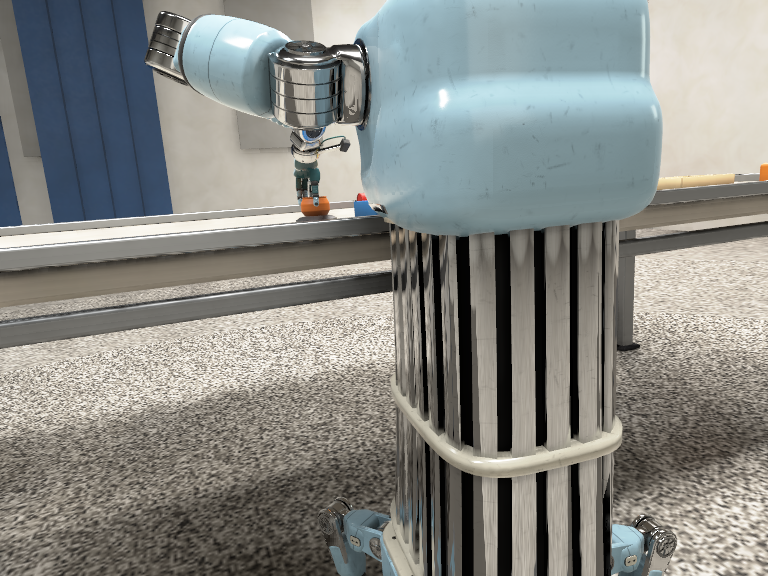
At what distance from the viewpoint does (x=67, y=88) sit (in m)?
6.28

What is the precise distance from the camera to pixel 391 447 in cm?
179.7

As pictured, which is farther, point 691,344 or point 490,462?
point 691,344

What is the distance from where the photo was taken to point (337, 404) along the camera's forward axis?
2.19 meters

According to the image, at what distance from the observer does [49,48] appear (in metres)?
6.15

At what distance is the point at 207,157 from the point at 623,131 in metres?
7.32

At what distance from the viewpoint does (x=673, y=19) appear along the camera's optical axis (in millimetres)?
7029

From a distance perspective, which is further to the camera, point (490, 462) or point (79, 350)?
point (79, 350)

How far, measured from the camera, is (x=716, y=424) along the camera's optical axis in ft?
5.92

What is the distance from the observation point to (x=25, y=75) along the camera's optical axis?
617.7 centimetres

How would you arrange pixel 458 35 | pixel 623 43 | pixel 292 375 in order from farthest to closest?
1. pixel 292 375
2. pixel 623 43
3. pixel 458 35

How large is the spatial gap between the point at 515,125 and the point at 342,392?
76.77 inches

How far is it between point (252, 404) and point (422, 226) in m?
1.88

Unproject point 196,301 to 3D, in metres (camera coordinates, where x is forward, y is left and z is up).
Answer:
(0.837, 0.306, -0.022)

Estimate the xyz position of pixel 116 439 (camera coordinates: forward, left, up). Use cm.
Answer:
(200.2, 104.4, -59.1)

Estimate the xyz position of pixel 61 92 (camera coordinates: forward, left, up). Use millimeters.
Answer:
(6250, 3929, 2382)

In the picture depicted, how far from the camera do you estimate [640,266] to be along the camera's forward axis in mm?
4836

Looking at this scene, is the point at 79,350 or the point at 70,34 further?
the point at 70,34

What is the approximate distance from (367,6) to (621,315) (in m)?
6.78

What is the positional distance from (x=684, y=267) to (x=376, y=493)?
4224mm

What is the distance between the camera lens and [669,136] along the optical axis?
24.012 feet

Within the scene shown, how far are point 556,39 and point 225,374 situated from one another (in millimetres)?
2462

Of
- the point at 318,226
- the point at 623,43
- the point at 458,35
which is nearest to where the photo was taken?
the point at 458,35
